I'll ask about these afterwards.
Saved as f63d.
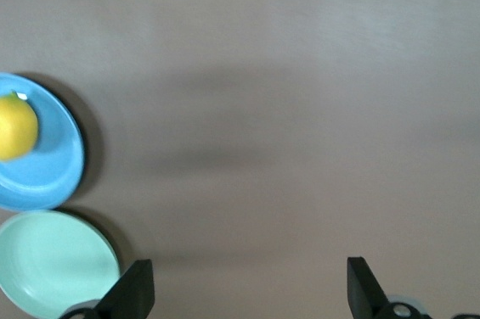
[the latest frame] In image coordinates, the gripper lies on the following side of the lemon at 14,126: right.
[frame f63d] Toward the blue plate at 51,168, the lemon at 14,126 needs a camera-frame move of 7 millimetres right, 56 millimetres down and 56 millimetres forward.
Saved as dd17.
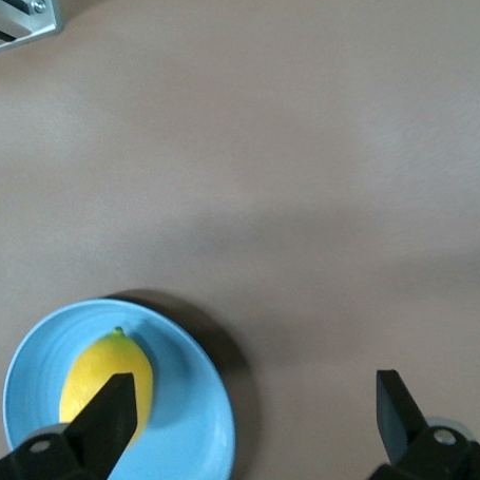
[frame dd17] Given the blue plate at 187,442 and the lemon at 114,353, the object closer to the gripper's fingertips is the lemon.
